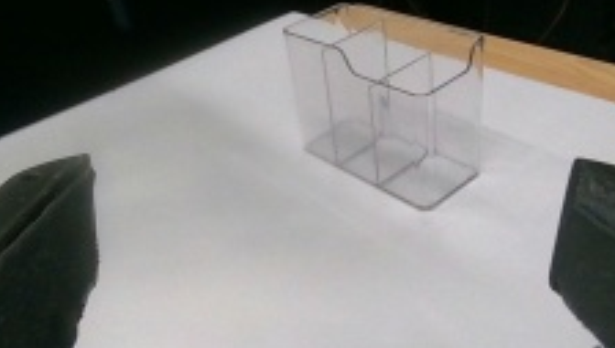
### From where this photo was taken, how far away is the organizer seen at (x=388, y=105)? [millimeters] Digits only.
370

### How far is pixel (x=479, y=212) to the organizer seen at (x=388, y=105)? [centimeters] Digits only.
9.1

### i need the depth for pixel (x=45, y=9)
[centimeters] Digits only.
123.2

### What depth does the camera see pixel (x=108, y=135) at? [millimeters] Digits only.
539

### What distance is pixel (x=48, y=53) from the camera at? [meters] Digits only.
1.274

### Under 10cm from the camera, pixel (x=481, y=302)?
no

